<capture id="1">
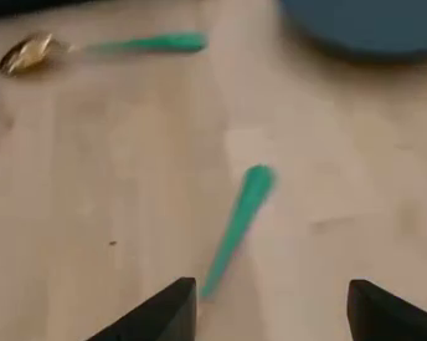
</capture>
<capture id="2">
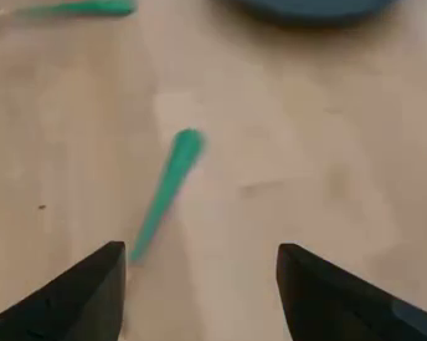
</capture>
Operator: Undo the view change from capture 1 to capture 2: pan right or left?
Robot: Left.
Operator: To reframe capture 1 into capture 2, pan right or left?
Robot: Right.
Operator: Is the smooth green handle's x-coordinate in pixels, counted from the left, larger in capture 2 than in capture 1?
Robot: No.
